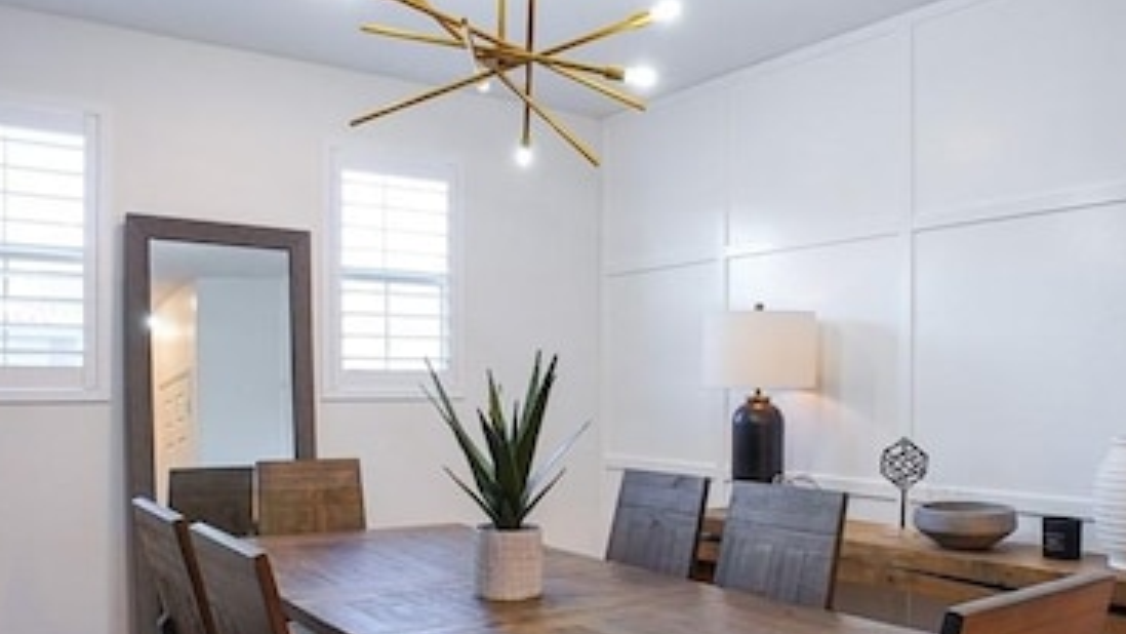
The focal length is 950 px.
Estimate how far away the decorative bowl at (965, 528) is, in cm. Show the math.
Opposite edges: (913, 525), (1018, 525)
Actual size: about 33.7 cm
Apparent size = 1018 - 913 = 105 px
Depth = focal length * actual size / apparent size = 950 * 33.7 / 105 = 304.9 cm
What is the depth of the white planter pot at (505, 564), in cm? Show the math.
Opposite edges: (510, 529), (510, 603)
Actual size: about 18.3 cm
Apparent size = 603 - 529 = 74 px
Depth = focal length * actual size / apparent size = 950 * 18.3 / 74 = 234.9 cm
